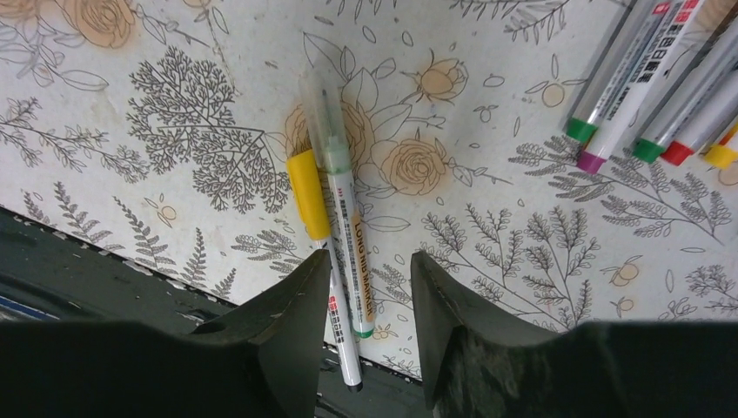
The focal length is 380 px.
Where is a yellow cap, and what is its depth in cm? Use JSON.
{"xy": [300, 165], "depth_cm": 16.3}
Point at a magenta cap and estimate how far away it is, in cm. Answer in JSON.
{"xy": [590, 161], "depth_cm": 15.6}
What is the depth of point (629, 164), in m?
0.165
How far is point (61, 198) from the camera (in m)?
0.189
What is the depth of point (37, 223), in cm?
19.5
